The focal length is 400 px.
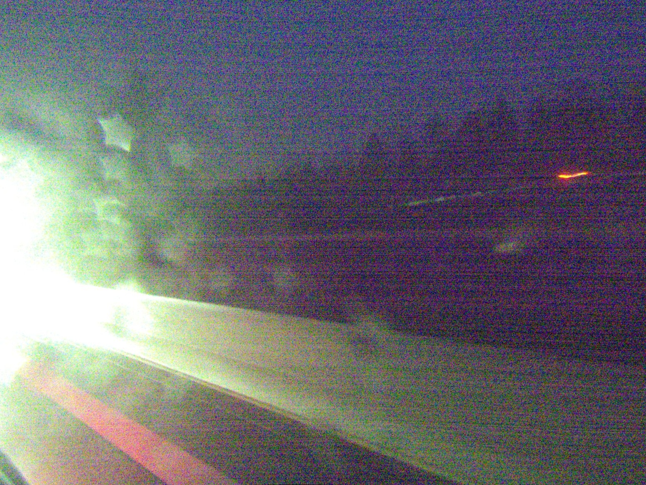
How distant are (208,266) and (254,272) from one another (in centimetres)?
110

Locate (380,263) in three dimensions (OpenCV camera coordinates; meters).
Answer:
(0.60, 0.22, 4.31)

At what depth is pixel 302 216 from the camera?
5720 mm

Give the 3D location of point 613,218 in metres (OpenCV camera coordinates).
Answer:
(2.50, -0.20, 3.63)

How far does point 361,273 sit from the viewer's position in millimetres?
4275

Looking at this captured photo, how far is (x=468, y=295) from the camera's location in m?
3.38

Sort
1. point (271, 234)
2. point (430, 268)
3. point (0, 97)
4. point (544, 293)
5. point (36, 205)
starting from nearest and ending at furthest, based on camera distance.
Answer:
1. point (0, 97)
2. point (544, 293)
3. point (430, 268)
4. point (36, 205)
5. point (271, 234)

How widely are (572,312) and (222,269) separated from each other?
4290 millimetres

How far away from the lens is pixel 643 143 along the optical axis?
3146 centimetres

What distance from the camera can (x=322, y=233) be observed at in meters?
5.60

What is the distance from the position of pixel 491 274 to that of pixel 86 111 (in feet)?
10.5

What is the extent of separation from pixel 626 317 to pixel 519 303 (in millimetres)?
611

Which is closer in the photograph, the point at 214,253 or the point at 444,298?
the point at 444,298

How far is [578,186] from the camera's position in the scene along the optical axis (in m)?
36.1

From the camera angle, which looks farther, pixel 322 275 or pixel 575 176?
pixel 575 176

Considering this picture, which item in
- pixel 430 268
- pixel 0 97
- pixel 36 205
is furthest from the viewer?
pixel 36 205

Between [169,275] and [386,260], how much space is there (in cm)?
361

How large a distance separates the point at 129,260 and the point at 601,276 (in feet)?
25.4

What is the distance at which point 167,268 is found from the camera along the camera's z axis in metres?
6.59

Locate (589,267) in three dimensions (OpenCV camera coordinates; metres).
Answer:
(2.03, 0.19, 3.20)

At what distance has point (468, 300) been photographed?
327 centimetres

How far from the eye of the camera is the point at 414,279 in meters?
3.81

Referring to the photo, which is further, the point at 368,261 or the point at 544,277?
the point at 368,261
